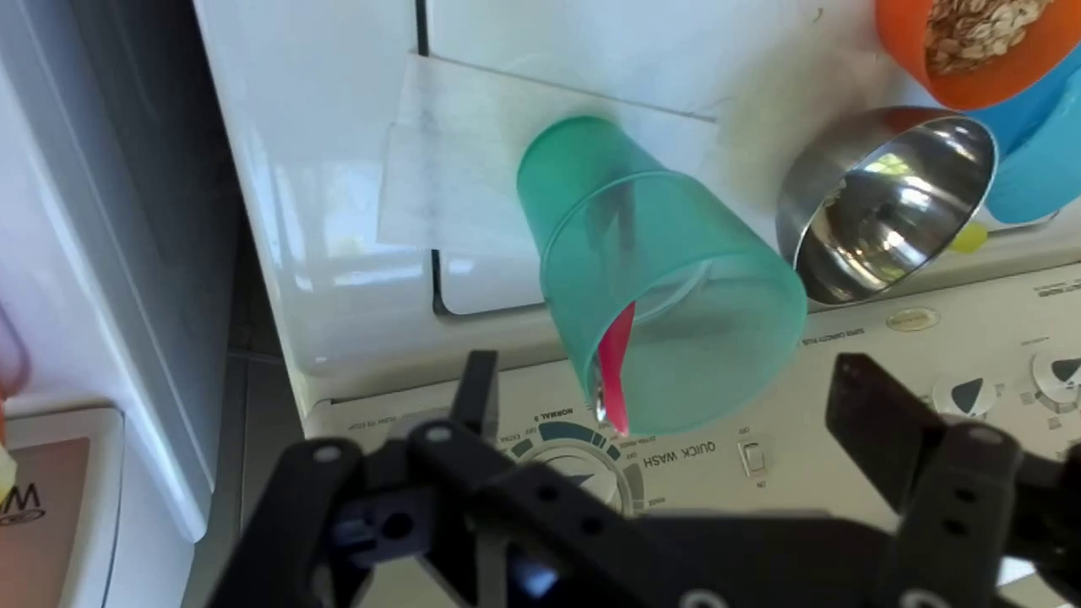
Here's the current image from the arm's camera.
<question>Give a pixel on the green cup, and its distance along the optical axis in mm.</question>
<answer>(676, 228), 212 mm</answer>
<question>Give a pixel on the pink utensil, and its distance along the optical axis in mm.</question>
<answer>(618, 363), 217 mm</answer>
